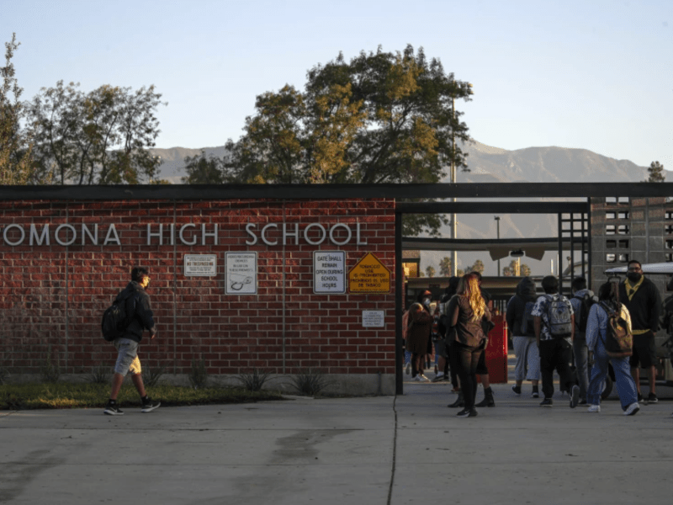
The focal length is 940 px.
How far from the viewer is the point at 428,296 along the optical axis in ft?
63.5

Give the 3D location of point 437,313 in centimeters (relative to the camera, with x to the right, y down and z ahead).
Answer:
(225, 136, 2104)

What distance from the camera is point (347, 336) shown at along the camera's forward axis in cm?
1380

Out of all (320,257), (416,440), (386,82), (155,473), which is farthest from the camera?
(386,82)

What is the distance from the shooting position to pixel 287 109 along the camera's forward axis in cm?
4225

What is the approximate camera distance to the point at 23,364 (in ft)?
46.1

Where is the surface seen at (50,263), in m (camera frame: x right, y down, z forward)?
(-4.28, 0.16, 14.12)

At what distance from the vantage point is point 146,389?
13.0 meters

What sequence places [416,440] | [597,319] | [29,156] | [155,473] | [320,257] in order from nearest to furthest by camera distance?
[155,473], [416,440], [597,319], [320,257], [29,156]

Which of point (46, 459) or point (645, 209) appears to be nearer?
point (46, 459)

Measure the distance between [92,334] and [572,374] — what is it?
274 inches

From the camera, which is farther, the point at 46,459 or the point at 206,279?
the point at 206,279

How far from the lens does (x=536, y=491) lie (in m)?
6.88

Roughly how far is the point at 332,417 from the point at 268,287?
3351 mm

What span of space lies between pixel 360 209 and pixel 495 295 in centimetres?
1816

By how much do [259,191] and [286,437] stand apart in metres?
5.22

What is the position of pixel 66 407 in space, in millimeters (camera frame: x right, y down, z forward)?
(-3364, 1931, 11768)

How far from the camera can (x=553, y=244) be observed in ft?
107

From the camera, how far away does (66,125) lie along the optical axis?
146 feet

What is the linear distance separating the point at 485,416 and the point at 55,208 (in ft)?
23.5

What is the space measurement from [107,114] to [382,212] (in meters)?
33.3

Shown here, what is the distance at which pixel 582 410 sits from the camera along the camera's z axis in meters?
11.8

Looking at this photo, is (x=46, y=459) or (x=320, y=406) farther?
(x=320, y=406)
